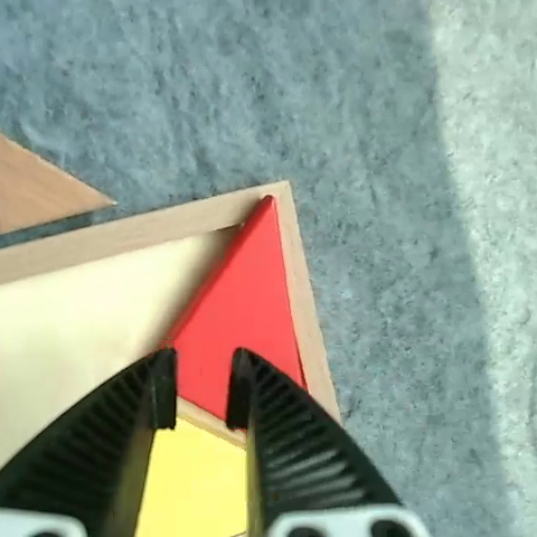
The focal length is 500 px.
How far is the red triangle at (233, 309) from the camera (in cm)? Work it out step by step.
Actual size ≈ 3.5 cm
Edge pixels: (183, 318), (289, 300)
Size in pixels = √((289 − 183)² + (318 − 300)²) = 108 px
Depth = focal length × actual size ÷ size in pixels = 500 × 3.5 ÷ 108 = 16.2 cm
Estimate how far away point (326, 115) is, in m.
0.17
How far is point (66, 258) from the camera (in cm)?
14.8
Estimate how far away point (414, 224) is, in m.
0.18
